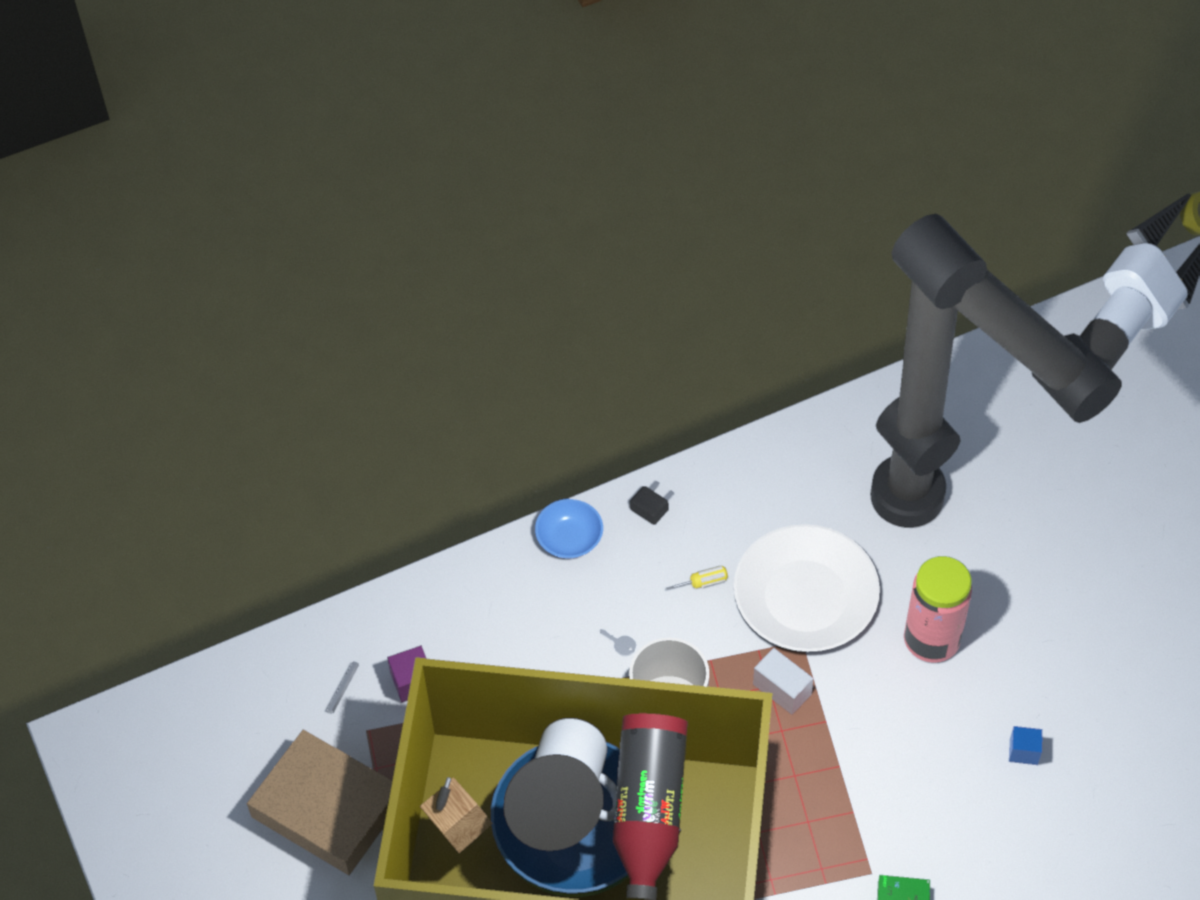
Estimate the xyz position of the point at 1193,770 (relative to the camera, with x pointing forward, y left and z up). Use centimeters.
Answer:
(262.8, -65.5, -35.4)

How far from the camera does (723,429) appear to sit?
3.712m

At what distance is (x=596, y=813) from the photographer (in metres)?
2.479

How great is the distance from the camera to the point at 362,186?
13.083 ft

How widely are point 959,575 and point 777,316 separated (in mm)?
1277

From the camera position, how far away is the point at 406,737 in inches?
97.64

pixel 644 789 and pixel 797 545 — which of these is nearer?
pixel 644 789

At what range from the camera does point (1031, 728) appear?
2623mm

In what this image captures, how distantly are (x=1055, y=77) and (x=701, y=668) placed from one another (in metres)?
1.827

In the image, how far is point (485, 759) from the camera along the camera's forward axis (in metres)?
2.648

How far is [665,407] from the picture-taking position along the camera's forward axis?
3.737m

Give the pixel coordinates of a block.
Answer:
[1025,745]

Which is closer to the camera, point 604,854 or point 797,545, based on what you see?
point 604,854

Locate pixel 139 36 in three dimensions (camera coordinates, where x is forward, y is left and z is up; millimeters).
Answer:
(4179, 808, 726)

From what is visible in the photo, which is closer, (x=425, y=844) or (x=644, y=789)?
(x=644, y=789)

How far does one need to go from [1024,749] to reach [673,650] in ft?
1.310

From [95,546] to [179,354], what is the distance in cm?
36.7

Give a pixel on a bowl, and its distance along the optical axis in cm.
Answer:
(569, 528), 280.7 cm

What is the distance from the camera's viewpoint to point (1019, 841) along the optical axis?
2587mm
